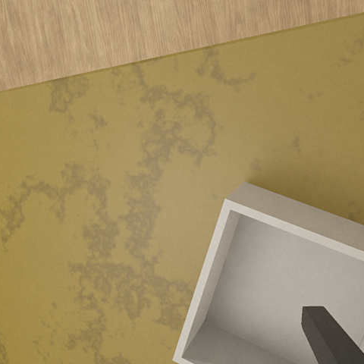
Kindly provide the distance between the tray seen at (293, 275) and the point at (226, 82).
A: 1.3 cm
B: 12.4 cm
C: 5.9 cm
D: 2.8 cm
Answer: B
The point at (297, 155) to the point at (58, 48), how far?
A: 120.1 cm
B: 194.1 cm
Answer: A
How far do you reckon the point at (135, 198) is from the point at (88, 41)?
A: 185.0 cm
B: 108.4 cm
Answer: B
